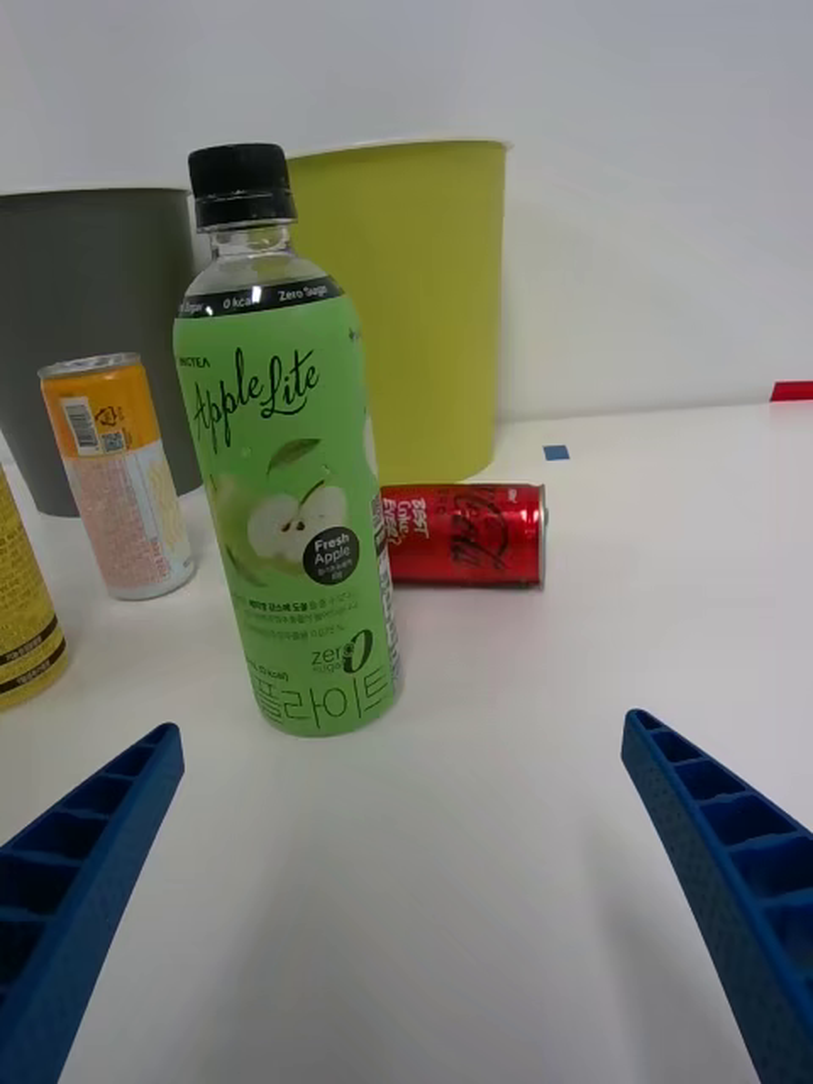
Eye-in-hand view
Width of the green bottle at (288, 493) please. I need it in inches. 2.3 in
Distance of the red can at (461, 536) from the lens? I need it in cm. 34.2 cm
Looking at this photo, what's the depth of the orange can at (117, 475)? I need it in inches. 14.0 in
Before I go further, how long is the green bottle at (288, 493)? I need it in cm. 20.6 cm
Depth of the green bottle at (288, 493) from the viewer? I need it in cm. 21.9 cm
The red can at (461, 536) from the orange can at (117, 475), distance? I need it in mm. 186 mm
